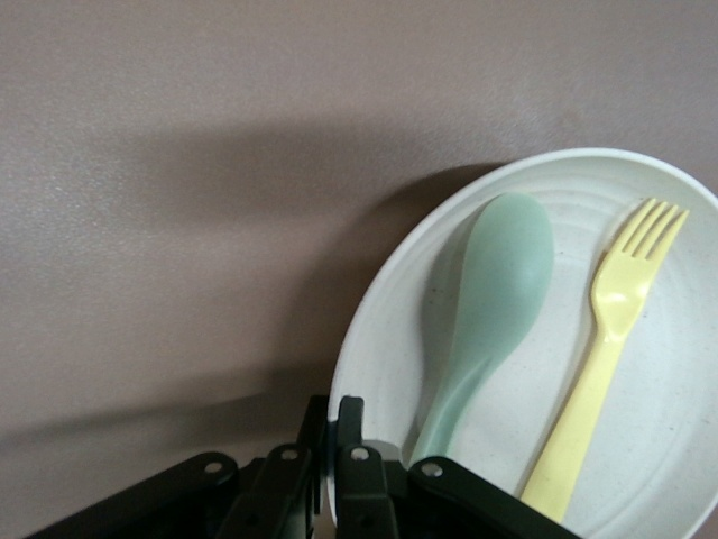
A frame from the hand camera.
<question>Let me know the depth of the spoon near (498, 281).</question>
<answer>roughly 14.9 cm</answer>
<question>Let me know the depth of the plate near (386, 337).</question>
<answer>roughly 15.4 cm</answer>
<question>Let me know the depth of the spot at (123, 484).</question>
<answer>roughly 15.1 cm</answer>
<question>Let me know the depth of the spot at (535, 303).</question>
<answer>roughly 15.3 cm</answer>
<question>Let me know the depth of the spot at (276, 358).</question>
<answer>roughly 15.8 cm</answer>
